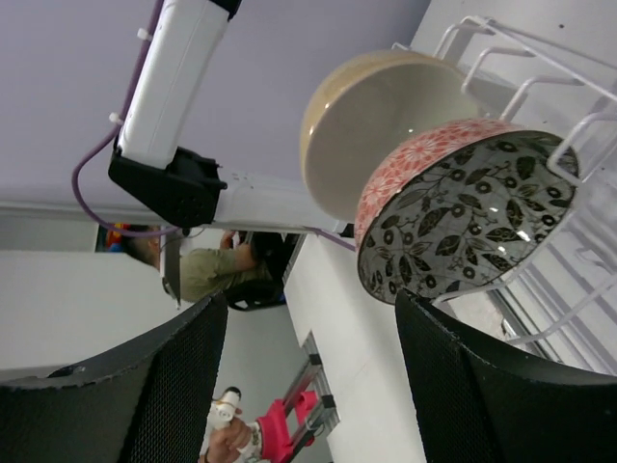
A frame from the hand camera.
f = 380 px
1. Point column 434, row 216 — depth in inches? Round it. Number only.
9
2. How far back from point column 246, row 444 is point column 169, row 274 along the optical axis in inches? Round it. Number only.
6
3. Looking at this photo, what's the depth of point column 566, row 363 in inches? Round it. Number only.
16
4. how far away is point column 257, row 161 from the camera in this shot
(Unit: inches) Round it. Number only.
33
